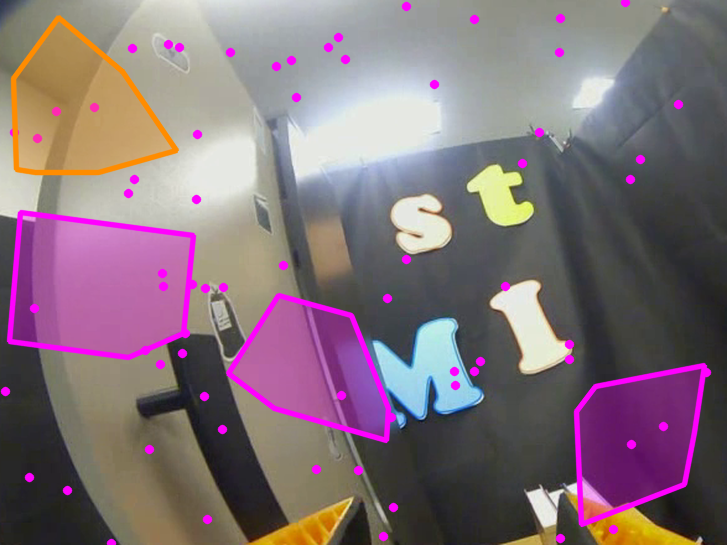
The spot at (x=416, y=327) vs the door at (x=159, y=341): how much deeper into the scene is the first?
approx. 84.6 centimeters

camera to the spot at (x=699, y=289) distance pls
approx. 64.8 centimeters

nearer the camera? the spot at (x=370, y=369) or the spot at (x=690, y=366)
the spot at (x=370, y=369)

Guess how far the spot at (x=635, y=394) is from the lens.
approx. 77.0 centimeters

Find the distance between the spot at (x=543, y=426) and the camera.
approx. 81.5 centimeters

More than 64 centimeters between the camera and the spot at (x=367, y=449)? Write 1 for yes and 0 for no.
0

